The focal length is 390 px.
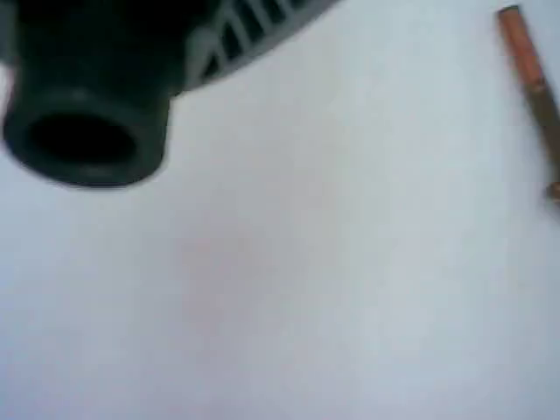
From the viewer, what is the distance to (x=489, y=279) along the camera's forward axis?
0.794ft

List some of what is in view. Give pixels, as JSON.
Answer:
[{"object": "black sleeve", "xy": [85, 135]}]
